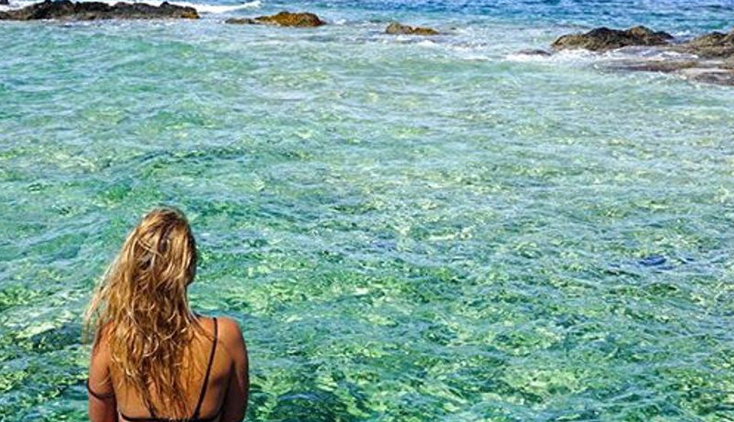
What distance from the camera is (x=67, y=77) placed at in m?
23.3

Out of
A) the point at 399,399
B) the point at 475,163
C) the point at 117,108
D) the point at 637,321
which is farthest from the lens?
the point at 117,108

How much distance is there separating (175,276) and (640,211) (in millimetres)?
9140

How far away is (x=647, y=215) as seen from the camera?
478 inches

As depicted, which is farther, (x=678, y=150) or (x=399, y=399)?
(x=678, y=150)

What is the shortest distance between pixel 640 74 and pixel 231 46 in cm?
1321

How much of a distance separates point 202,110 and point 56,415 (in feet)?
41.4

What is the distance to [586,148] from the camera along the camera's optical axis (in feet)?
52.3

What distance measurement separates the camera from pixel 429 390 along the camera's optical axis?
764 cm

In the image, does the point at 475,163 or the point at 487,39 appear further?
the point at 487,39

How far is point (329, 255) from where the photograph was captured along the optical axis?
10741 mm

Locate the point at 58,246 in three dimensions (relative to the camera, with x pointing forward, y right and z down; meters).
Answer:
(11.04, -3.73, 0.43)

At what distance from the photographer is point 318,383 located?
780 cm

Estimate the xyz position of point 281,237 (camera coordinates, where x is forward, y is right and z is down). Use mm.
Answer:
(11380, -1071, 337)

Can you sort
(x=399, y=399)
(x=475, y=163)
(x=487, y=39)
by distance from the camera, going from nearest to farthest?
(x=399, y=399)
(x=475, y=163)
(x=487, y=39)

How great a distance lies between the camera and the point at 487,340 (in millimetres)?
8564

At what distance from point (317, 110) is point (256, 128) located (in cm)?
214

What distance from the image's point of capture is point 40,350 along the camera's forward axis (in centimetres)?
829

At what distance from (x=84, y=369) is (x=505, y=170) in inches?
324

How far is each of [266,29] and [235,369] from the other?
3258cm

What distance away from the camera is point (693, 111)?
1930 centimetres

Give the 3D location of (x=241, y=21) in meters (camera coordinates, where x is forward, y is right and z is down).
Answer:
(38.49, -5.28, -7.98)

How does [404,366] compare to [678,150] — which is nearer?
[404,366]
